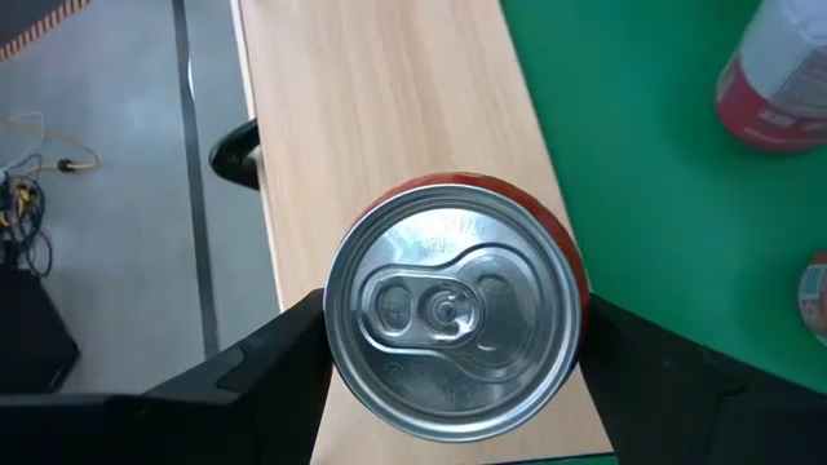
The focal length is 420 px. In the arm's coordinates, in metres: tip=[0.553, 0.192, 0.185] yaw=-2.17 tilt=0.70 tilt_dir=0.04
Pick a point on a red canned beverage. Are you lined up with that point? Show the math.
Red canned beverage: pixel (451, 310)
Going straight down, the gripper lands at: (455, 309)
Offset right in the picture ≈ 0.008 m
Offset up in the picture ≈ -0.001 m
Picture right, in the arm's axes = (cos(yaw), sin(yaw)) = (cos(-2.17), sin(-2.17)) = (-0.564, -0.826)
Picture up, in the arm's axes = (-sin(yaw), cos(yaw)) = (0.826, -0.564)
Move = offset right · picture right + offset up · picture up = 0.008 · (-0.564, -0.826) + (-0.001) · (0.826, -0.564) = (-0.005, -0.006) m
Goal = tip + move = (0.553, 0.192) + (-0.005, -0.006) = (0.548, 0.186) m
Length of the move = √((-0.005)² + (-0.006)²) = 0.008 m
Lined up (within 0.02 m)? 0.008 < 0.02, so yes
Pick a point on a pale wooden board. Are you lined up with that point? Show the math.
Pale wooden board: pixel (375, 116)
Going straight down, the gripper lands at: (455, 309)
Offset right in the picture ≈ -0.102 m
Offset up in the picture ≈ 0.131 m
Picture right, in the arm's axes = (cos(yaw), sin(yaw)) = (cos(-2.17), sin(-2.17)) = (-0.564, -0.826)
Picture up, in the arm's axes = (-sin(yaw), cos(yaw)) = (0.826, -0.564)
Move = offset right · picture right + offset up · picture up = -0.102 · (-0.564, -0.826) + 0.131 · (0.826, -0.564) = (0.166, 0.010) m
Goal = tip + move = (0.553, 0.192) + (0.166, 0.010) = (0.719, 0.202) m
Length of the move = √(0.166² + 0.010²) = 0.166 m
Lined up (within 0.02 m)? 0.166 ≥ 0.02, so no
